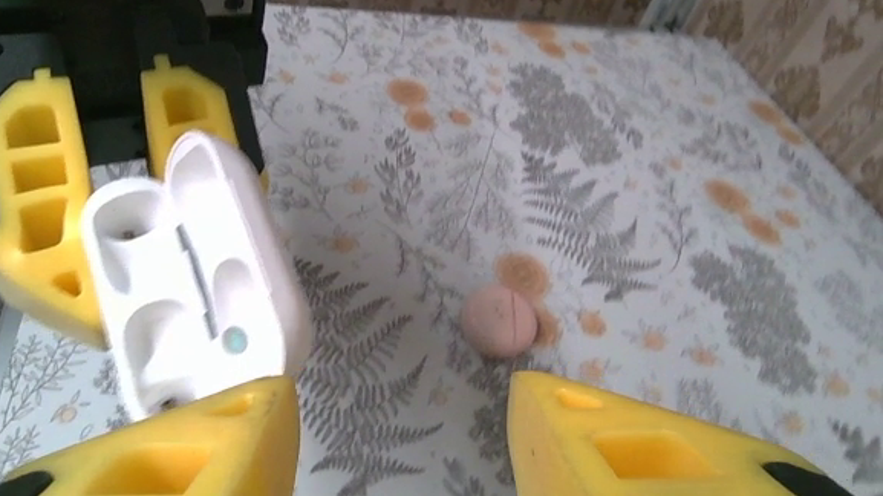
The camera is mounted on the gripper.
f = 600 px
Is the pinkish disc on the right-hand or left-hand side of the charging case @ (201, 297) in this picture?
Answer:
right
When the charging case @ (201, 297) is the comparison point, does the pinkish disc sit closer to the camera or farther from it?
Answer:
farther
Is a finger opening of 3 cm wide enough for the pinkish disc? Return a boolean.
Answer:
false
